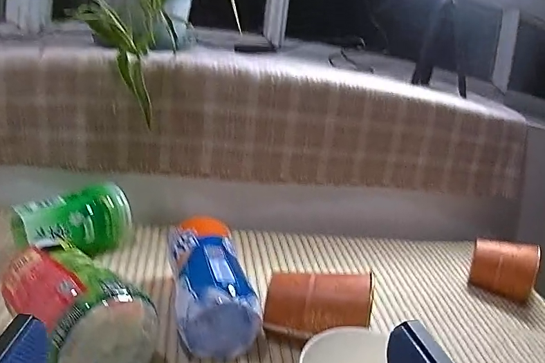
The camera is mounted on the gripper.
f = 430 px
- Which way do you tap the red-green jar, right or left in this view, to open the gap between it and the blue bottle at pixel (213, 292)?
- left
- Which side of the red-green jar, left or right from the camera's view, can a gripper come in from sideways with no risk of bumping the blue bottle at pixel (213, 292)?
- left
